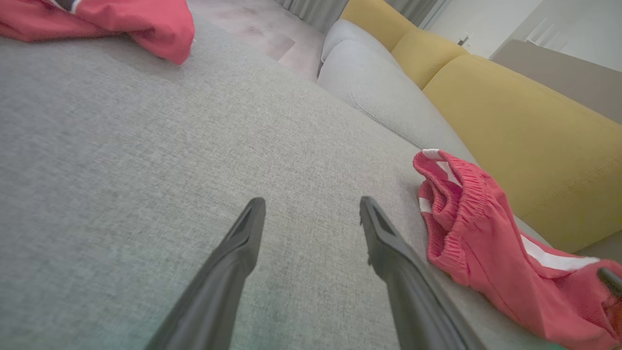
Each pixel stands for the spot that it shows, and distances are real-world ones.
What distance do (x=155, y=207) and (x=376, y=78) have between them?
826mm

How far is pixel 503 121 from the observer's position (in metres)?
0.856

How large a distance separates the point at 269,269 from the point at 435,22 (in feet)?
11.504

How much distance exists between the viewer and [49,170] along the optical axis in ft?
0.338

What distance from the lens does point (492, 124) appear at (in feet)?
2.939

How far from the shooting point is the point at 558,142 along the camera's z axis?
65.7cm

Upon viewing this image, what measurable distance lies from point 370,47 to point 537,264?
1.440m

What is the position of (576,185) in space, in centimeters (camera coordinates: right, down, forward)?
(70.2, -0.3, 59.5)

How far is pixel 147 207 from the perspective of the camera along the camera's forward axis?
0.115 m

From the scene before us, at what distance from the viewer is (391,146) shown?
1.072 ft

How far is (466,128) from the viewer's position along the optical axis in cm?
101.4

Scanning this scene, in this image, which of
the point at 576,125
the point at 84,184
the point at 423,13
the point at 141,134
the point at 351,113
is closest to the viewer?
the point at 84,184

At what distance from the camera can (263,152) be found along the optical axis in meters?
0.179

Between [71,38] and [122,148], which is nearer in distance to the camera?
[122,148]

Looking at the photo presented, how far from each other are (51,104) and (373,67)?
0.974 metres

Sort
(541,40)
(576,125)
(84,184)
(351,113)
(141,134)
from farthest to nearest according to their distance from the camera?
(541,40), (576,125), (351,113), (141,134), (84,184)

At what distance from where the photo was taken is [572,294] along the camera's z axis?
207mm

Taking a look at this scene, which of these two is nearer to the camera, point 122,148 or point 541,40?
point 122,148

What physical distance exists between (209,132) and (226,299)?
0.130 metres

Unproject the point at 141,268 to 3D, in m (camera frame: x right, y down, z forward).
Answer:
(-0.073, 0.035, 0.100)

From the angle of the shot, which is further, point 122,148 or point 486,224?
point 486,224

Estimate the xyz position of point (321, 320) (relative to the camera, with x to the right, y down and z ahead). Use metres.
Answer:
(0.005, 0.071, 0.125)

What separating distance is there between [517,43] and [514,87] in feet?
2.868
